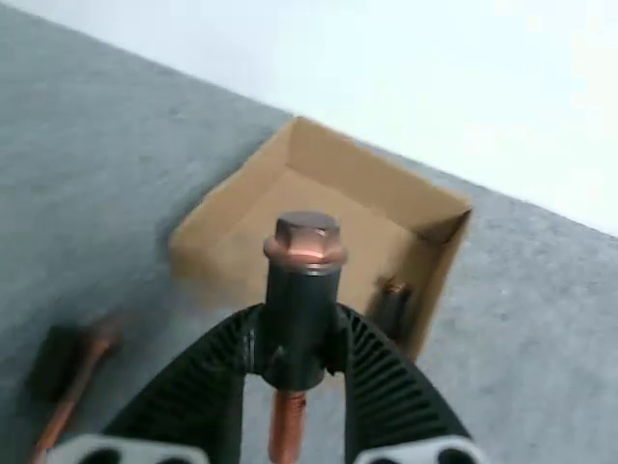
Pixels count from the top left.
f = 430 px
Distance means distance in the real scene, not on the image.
- the spot at 529,133 / the spot at 311,157 distance: 0.20 metres
- the cardboard box at 320,174 camera depth: 0.37 metres
- the spot at 100,184 depth estimate: 0.32 metres
- distance camera to the spot at 311,157: 0.36 metres
- deeper of the spot at 234,229 and the spot at 529,133: the spot at 529,133
- direct distance the spot at 234,229–the cardboard box at 320,174: 0.09 metres
- measured depth of the spot at 448,50: 0.36 metres
- depth to the spot at 174,118: 0.39 metres
